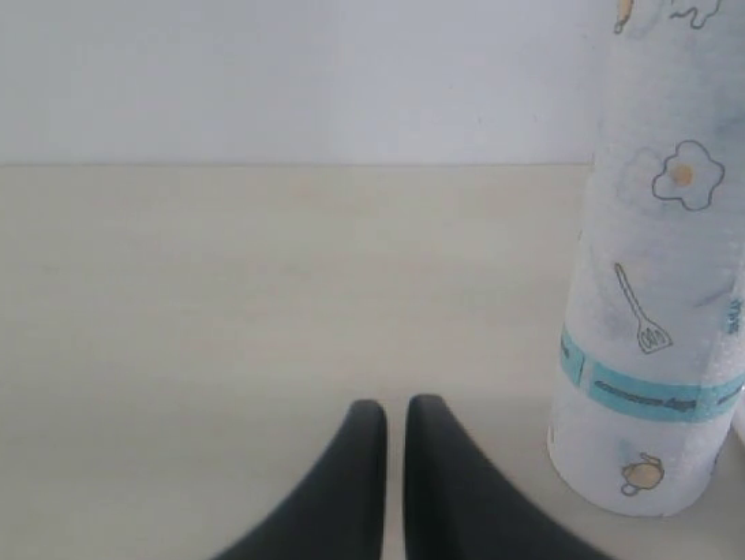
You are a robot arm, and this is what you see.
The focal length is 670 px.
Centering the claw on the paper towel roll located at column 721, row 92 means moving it 103 millimeters right and 57 millimeters up.
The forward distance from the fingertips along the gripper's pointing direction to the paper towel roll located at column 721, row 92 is 127 millimeters.
